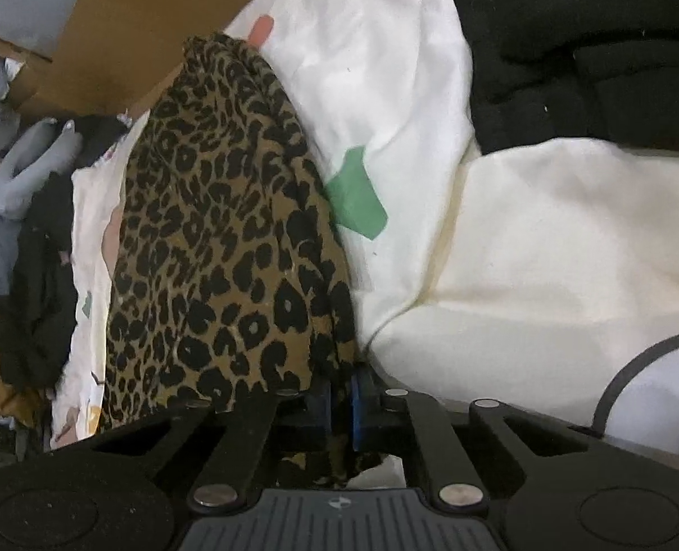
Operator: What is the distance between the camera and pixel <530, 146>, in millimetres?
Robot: The depth is 133 mm.
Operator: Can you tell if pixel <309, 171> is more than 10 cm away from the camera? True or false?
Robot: True
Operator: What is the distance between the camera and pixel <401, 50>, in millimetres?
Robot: Close to 194 mm.
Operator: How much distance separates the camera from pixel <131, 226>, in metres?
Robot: I'd estimate 0.356 m.
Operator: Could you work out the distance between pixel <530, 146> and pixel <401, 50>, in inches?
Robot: Roughly 4.0 in.
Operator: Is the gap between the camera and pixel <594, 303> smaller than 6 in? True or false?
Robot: True
